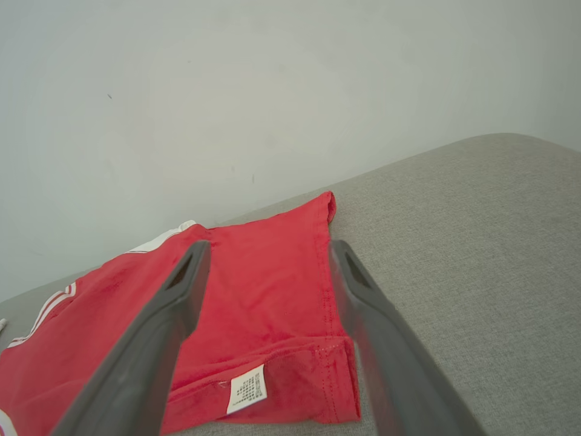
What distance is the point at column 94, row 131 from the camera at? 0.540 meters
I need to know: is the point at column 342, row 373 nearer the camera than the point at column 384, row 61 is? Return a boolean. true
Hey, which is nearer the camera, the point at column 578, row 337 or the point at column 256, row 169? the point at column 578, row 337
